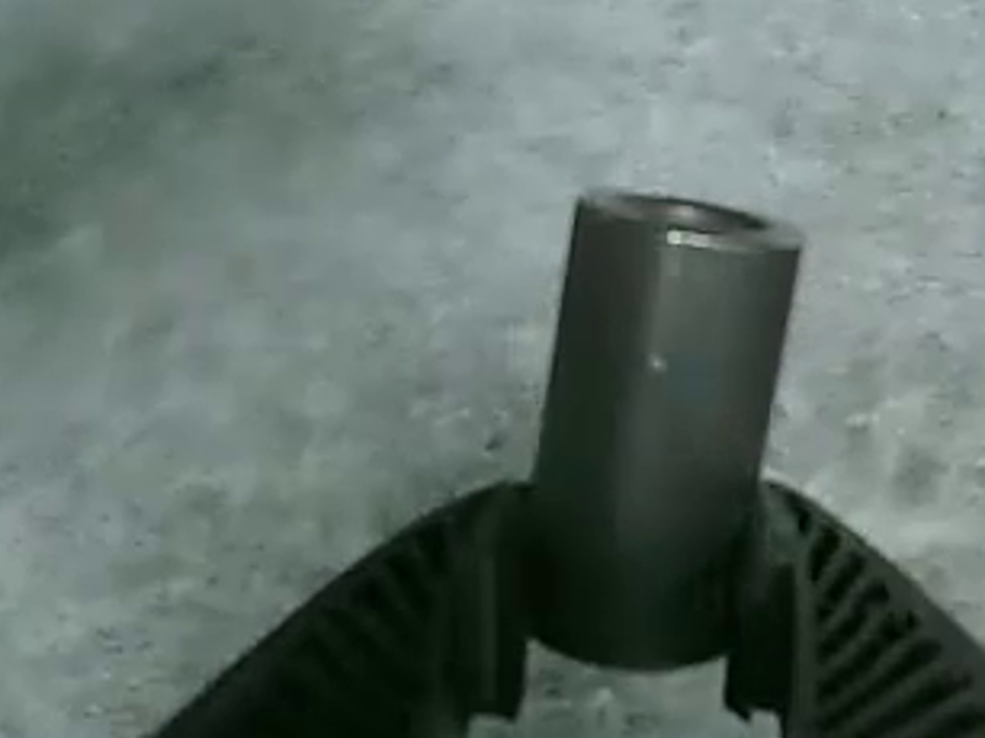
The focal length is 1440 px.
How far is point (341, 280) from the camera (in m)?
0.268
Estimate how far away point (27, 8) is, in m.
0.330
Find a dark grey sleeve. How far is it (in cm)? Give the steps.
Location: (662, 412)
Endpoints: (543, 415), (762, 451)
Span in the image = √((762 − 543)² + (451 − 415)²) = 222 px
Physical span ≈ 1.9 cm
Depth = focal length × physical span / span in the image = 1440 × 1.9 / 222 = 12.3 cm
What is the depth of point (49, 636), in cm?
21.3
